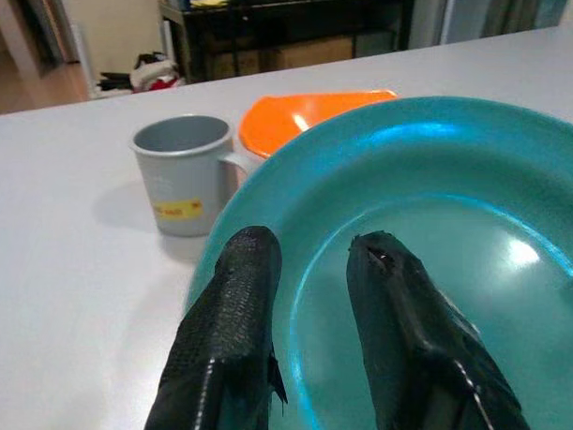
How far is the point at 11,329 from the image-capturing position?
242mm

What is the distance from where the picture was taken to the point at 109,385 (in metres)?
0.21

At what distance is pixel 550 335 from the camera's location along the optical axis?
133 millimetres

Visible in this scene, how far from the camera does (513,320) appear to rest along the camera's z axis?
0.14m

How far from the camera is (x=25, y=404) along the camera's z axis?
0.662 feet

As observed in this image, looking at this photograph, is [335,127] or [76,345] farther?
[76,345]

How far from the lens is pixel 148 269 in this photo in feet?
0.92

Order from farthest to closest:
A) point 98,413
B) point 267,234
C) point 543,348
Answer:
point 98,413
point 543,348
point 267,234

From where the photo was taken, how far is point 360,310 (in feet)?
0.29

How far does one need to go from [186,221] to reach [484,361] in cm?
25.4

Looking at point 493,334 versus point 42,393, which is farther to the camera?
point 42,393

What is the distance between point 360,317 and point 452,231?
0.09 meters

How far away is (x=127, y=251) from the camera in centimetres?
29.9

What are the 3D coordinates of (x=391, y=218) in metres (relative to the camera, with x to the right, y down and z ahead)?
(0.044, 0.002, 0.160)

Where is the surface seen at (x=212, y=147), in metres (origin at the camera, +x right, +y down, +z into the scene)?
(-0.051, -0.046, 0.264)

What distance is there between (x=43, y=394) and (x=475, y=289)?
224 mm

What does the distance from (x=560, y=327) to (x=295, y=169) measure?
0.11 m

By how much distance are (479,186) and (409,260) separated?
101 mm

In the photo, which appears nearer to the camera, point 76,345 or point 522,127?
point 522,127

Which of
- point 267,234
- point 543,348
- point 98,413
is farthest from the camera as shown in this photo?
point 98,413

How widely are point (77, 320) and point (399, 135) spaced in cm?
22.6

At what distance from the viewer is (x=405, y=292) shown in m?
0.07

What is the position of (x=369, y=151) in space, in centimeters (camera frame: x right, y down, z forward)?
(3.4, -2.6, 15.8)
